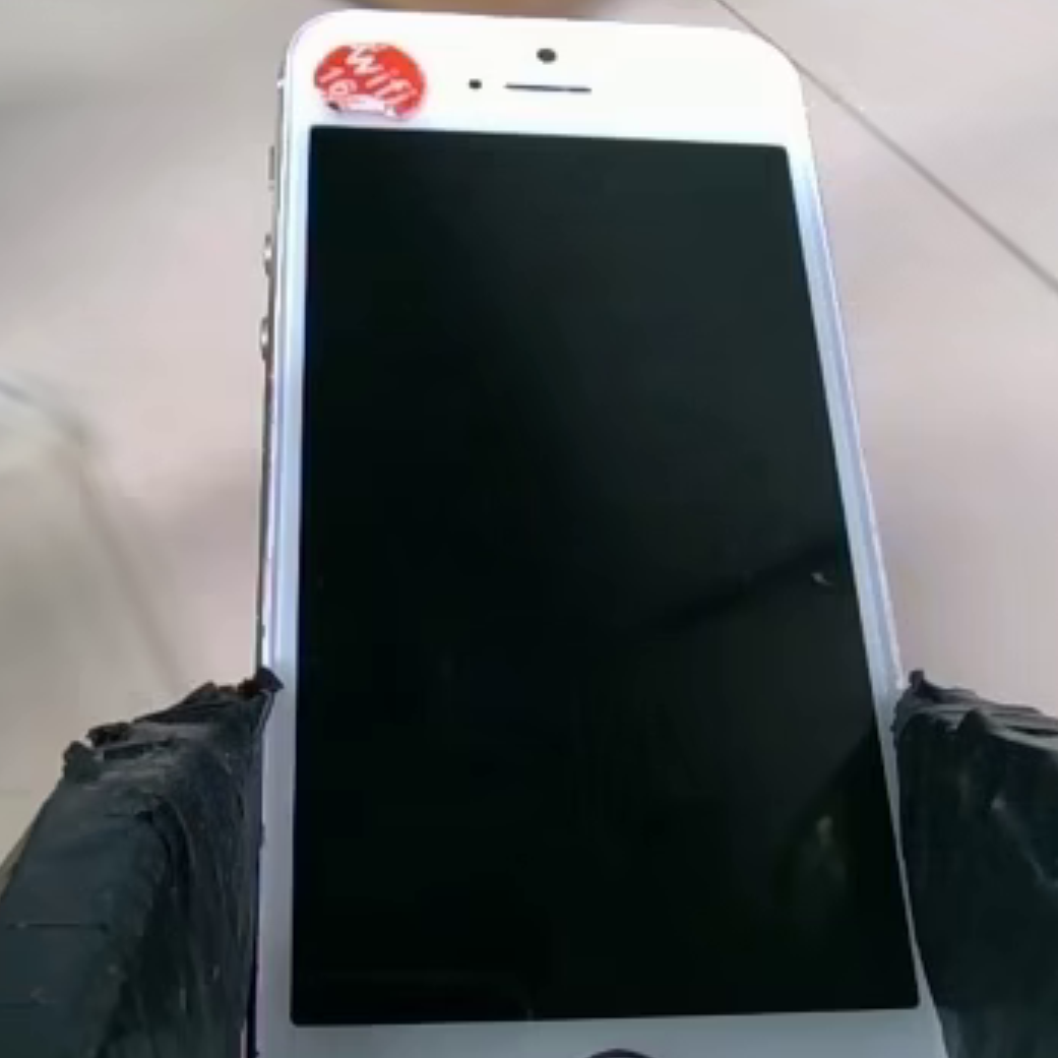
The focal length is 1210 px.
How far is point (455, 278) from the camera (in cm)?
12.0
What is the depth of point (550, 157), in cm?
12.7
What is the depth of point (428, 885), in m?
0.096
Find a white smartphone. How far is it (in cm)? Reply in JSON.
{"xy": [586, 992], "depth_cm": 9.4}
